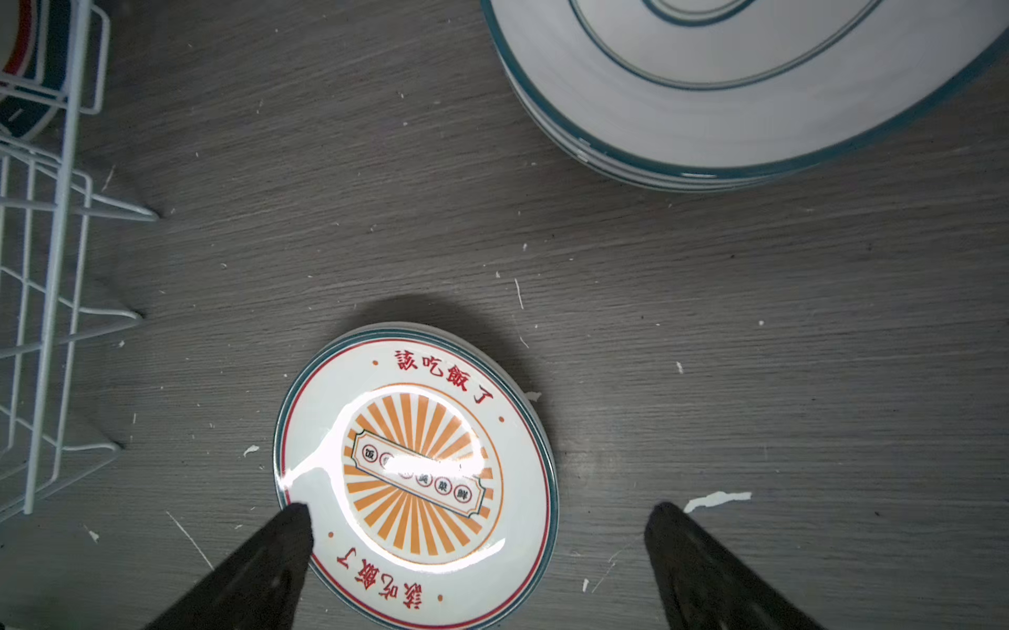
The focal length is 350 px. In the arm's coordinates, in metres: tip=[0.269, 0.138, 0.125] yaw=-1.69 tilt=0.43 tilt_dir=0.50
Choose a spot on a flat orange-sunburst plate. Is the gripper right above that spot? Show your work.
Flat orange-sunburst plate: pixel (416, 468)
Going straight down, the gripper lands at: (533, 404)
Offset right in the image ≈ -0.068 m
Offset up in the image ≈ -0.044 m
Image right, in the arm's axes = (cos(yaw), sin(yaw)) = (cos(-1.69), sin(-1.69)) = (-0.119, -0.993)
Image up, in the arm's axes = (-sin(yaw), cos(yaw)) = (0.993, -0.119)
Move = offset right * image right + offset up * image up = -0.068 * (-0.119, -0.993) + (-0.044) * (0.993, -0.119) = (-0.036, 0.073) m
Target = tip + move = (0.269, 0.138) + (-0.036, 0.073) = (0.233, 0.211) m
Length of the move = sqrt((-0.036)^2 + 0.073^2) = 0.081 m
Lined up (within 0.02 m)? 0.081 >= 0.02, so no
